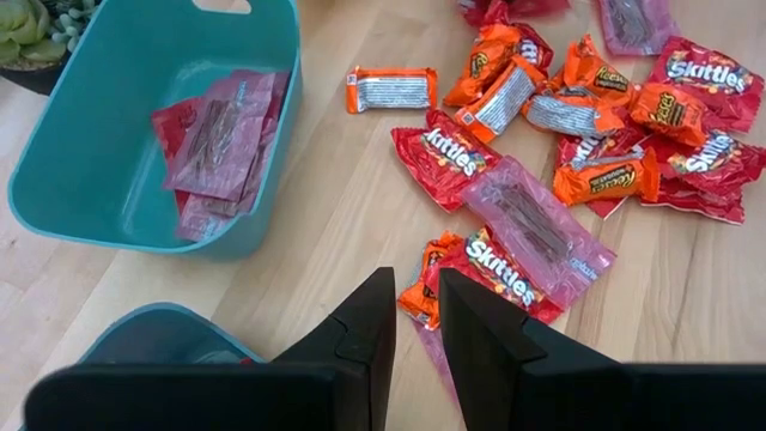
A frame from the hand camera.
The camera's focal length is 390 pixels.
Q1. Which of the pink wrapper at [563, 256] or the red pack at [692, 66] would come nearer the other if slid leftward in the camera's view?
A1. the red pack

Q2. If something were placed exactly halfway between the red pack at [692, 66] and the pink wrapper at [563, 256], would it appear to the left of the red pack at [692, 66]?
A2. yes

